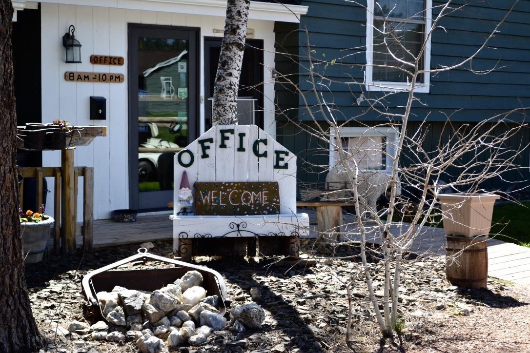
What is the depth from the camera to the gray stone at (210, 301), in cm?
419.9
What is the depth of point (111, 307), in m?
4.102
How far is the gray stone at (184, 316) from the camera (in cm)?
404.3
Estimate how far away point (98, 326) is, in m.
3.906
